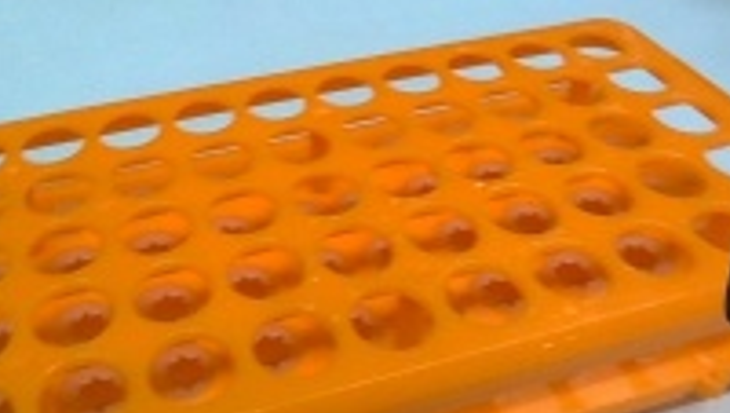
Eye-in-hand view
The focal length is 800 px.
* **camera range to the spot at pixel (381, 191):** 21.3 centimeters
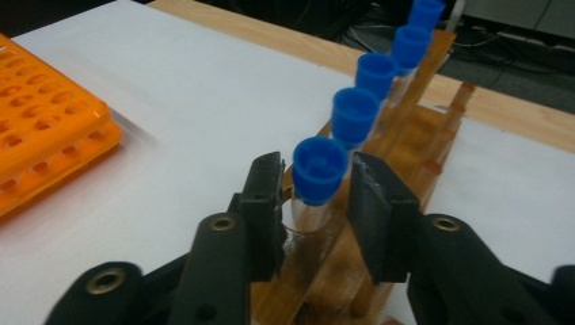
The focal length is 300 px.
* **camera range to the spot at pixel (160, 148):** 26.5 centimeters
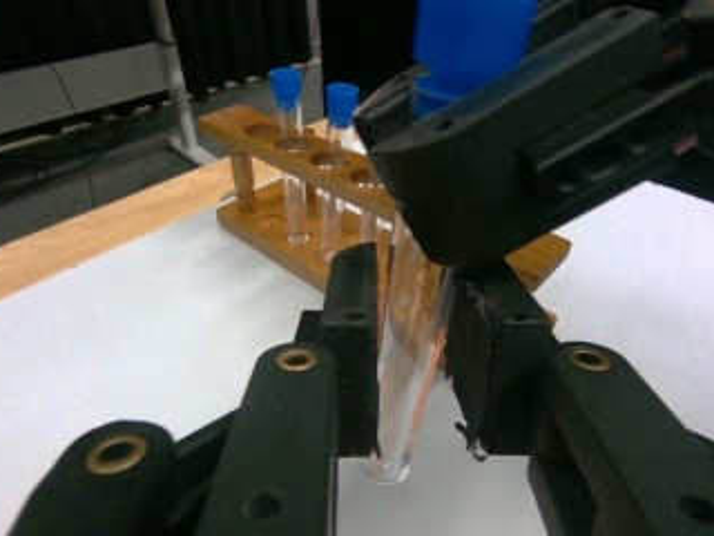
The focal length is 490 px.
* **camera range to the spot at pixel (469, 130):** 6.5 centimeters
